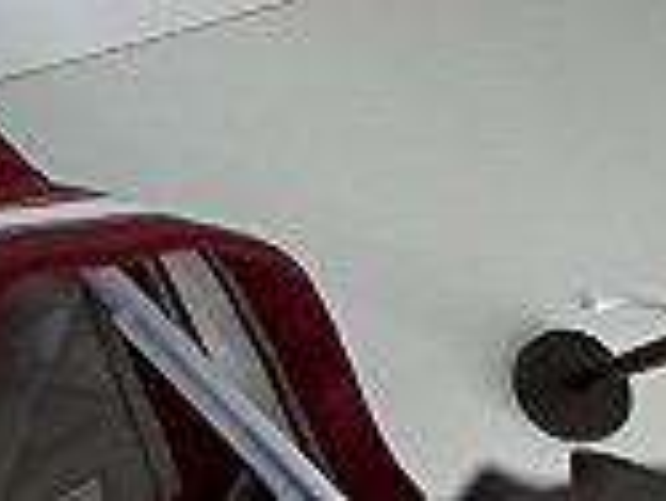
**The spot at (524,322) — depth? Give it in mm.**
about 197 millimetres

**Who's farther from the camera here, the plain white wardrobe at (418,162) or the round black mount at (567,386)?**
the plain white wardrobe

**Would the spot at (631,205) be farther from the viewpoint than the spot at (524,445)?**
yes

